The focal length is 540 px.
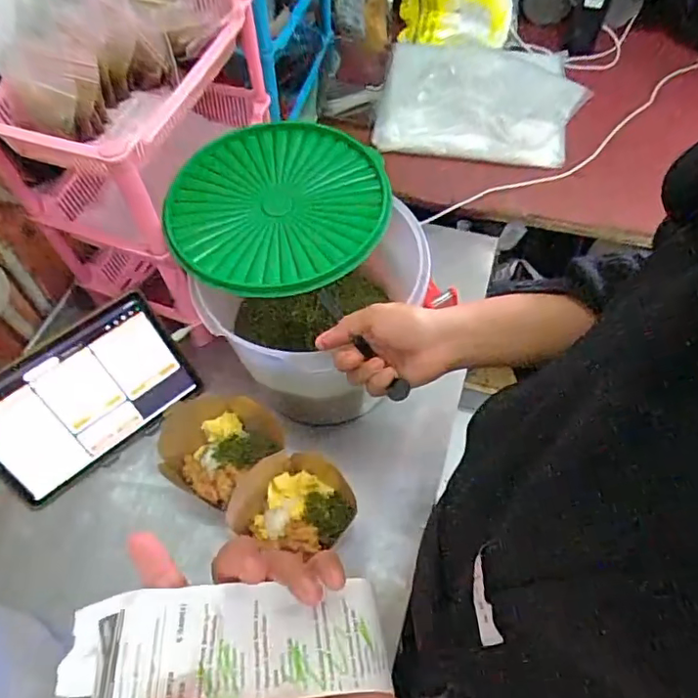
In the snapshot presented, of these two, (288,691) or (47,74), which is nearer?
(288,691)

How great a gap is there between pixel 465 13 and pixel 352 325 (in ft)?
3.097

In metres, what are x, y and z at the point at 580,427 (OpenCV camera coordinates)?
(0.163, 0.056, 0.385)

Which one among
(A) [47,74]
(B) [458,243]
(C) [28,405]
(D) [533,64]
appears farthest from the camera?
(D) [533,64]

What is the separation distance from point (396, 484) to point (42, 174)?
0.599 meters

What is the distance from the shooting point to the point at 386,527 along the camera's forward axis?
0.648 meters

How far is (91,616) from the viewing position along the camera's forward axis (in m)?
0.270

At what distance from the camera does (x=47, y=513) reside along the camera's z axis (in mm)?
691

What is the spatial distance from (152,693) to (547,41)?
50.10 inches

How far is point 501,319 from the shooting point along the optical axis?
1.471 feet

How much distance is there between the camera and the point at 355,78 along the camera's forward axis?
101.7 cm

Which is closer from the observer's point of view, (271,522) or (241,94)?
(271,522)

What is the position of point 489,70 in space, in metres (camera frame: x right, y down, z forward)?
(0.250, -0.495, 0.969)

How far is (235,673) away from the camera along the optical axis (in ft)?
0.838

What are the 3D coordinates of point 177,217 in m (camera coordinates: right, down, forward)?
(-0.191, -0.147, 0.607)

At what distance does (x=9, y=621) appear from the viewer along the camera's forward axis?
0.588m

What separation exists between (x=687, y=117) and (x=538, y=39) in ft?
1.094

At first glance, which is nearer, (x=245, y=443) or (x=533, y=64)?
(x=245, y=443)

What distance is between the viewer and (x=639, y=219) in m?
0.951

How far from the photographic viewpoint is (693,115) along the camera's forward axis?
1014mm

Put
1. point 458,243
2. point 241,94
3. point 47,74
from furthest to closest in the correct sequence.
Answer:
point 458,243 > point 241,94 > point 47,74

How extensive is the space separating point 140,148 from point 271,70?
33.9 centimetres

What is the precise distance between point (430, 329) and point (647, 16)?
111.7 centimetres
